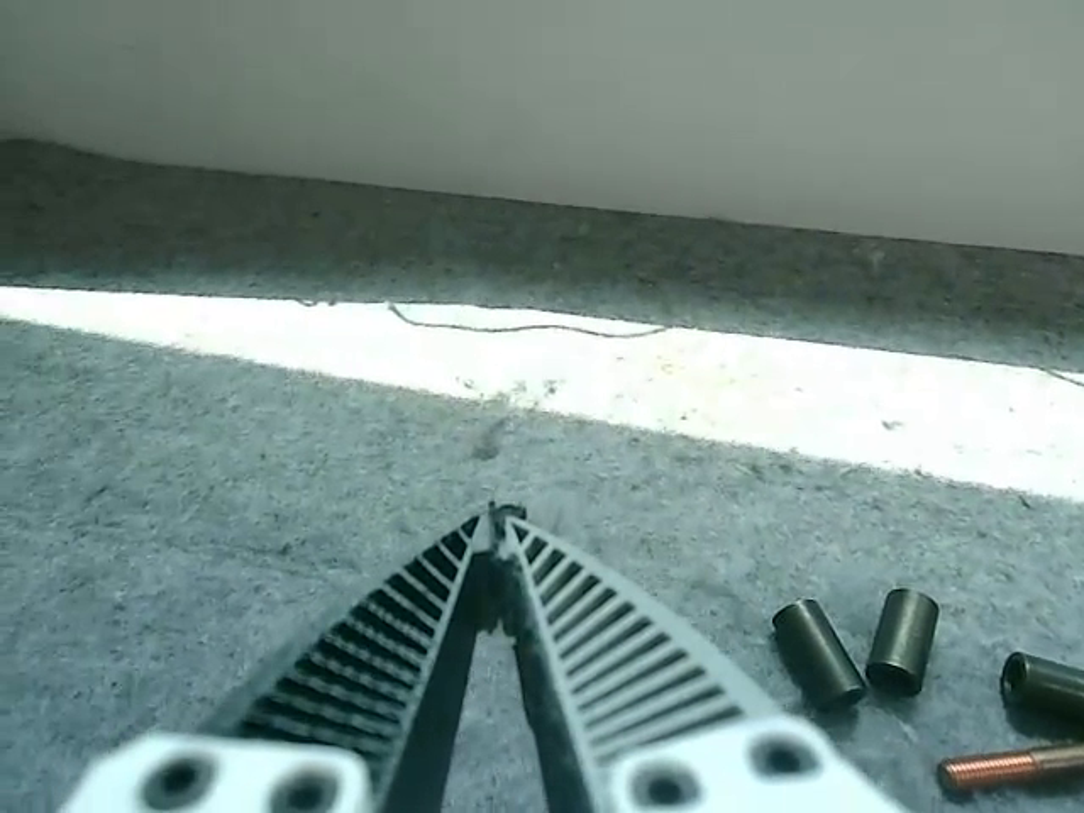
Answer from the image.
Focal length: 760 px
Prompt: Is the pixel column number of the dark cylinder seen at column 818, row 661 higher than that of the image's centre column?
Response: Yes.

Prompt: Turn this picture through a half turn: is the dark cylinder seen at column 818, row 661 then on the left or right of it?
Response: Left.

